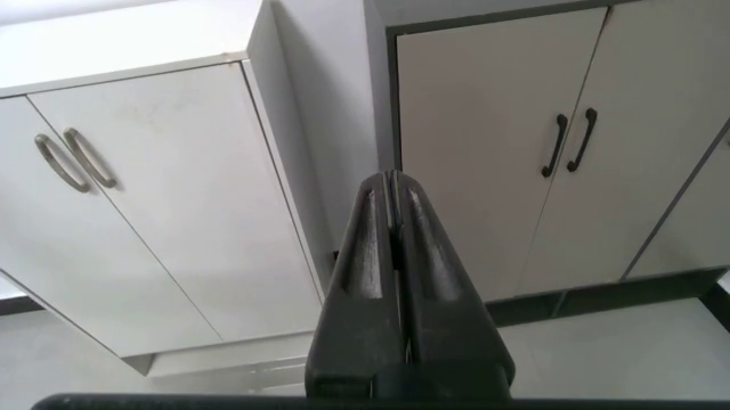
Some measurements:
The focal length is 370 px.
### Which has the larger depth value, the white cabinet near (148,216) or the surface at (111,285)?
the surface at (111,285)

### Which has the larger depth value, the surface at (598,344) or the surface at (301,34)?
the surface at (598,344)

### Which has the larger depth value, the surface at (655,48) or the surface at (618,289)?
the surface at (618,289)

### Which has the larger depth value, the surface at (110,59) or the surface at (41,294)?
the surface at (41,294)

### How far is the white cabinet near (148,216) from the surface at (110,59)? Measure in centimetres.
approx. 28.9 centimetres

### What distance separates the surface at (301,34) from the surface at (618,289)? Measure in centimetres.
approx. 112.5 centimetres

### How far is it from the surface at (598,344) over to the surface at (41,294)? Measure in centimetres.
approx. 137.4 centimetres

